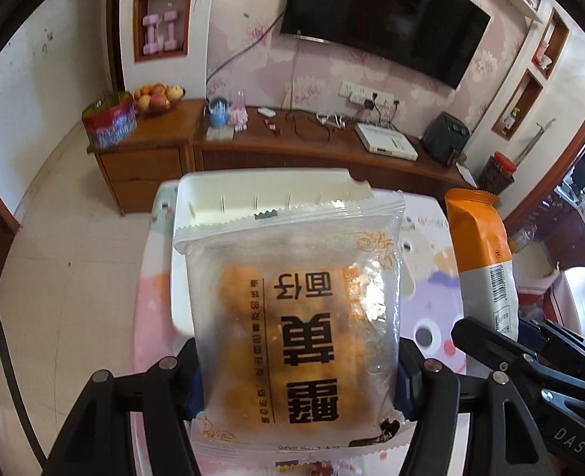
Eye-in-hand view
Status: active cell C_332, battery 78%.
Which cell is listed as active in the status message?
Cell C_332
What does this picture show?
A black gripper holds a clear bag of orange-brown food with dark printed characters above a table, with a wooden cabinet and a wall-mounted screen behind it.
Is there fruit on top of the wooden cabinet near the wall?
Yes, there is some fruit on the cabinet.
How far does the camera sit from the table @ x=428, y=301?
The table @ x=428, y=301 sits about 39.8 centimeters away.
